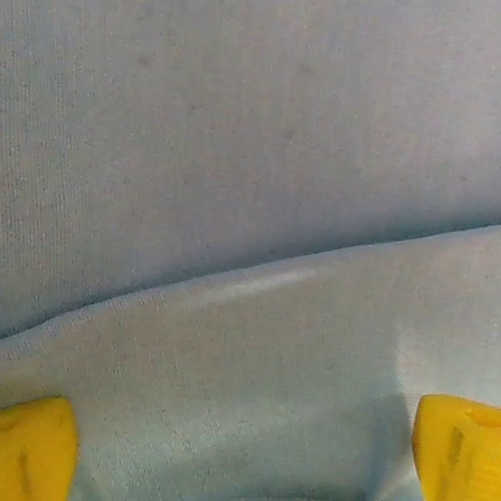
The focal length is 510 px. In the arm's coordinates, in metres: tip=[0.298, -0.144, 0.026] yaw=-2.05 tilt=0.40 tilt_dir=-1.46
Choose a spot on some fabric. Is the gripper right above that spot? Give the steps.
Fabric: pixel (246, 398)
Spot straight below the gripper: (236, 413)
Gap right in the image ≈ 0.002 m
Gap up in the image ≈ 0.002 m
Image right, in the arm's axes = (cos(yaw), sin(yaw)) = (cos(-2.05), sin(-2.05)) = (-0.461, -0.887)
Image up, in the arm's axes = (-sin(yaw), cos(yaw)) = (0.887, -0.461)
Move = gap right × image right + gap up × image up = 0.002 × (-0.461, -0.887) + 0.002 × (0.887, -0.461) = (0.001, -0.003) m
Target = tip + move = (0.298, -0.144) + (0.001, -0.003) = (0.299, -0.147) m
Length of the move = √(0.001² + (-0.003)²) = 0.003 m
Lined up (within 0.02 m)? 0.003 < 0.02, so yes
